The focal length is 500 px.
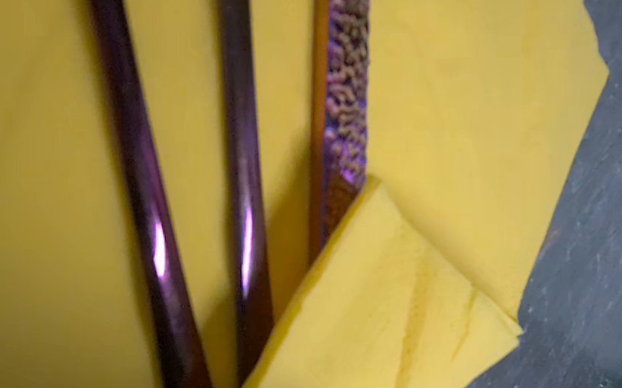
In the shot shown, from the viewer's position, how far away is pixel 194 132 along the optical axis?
0.244 ft

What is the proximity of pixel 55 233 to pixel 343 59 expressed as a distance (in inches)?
2.10

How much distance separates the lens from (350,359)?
10.2cm

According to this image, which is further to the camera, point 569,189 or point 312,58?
point 569,189

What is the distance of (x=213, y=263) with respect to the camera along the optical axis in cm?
8.2

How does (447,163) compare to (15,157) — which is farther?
(447,163)

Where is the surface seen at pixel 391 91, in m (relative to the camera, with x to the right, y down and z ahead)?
(0.016, -0.019, 0.102)

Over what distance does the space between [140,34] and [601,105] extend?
0.173 m

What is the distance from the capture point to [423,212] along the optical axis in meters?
0.118

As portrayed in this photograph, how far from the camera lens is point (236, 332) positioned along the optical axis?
0.088m

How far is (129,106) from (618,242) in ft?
0.789

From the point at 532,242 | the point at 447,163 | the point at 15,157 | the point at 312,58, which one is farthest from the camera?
the point at 532,242

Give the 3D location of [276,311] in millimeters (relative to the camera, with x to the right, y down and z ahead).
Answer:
(-7, 21, 93)

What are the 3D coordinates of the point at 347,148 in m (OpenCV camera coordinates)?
(0.007, -0.008, 0.094)

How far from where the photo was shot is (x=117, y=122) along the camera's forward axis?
6.6 centimetres

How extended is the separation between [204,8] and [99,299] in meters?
0.041

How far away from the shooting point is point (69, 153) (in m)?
0.063

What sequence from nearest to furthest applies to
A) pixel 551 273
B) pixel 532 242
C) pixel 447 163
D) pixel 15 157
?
pixel 15 157, pixel 447 163, pixel 532 242, pixel 551 273

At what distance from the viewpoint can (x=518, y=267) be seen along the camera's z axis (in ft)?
0.542

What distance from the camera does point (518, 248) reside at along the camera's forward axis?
160 mm

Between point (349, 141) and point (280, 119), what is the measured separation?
0.051 ft

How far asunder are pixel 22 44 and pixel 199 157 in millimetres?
27

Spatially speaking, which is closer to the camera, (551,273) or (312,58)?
(312,58)
